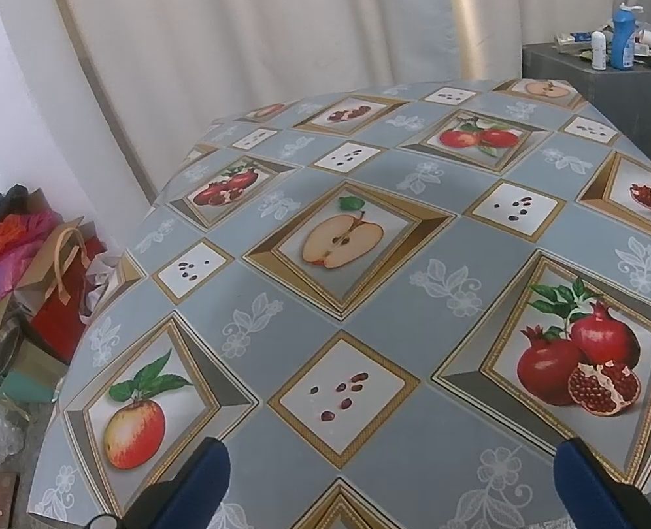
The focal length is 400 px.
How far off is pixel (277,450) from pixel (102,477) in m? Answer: 0.131
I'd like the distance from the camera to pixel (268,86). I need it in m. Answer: 1.179
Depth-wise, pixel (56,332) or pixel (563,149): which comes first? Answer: pixel (563,149)
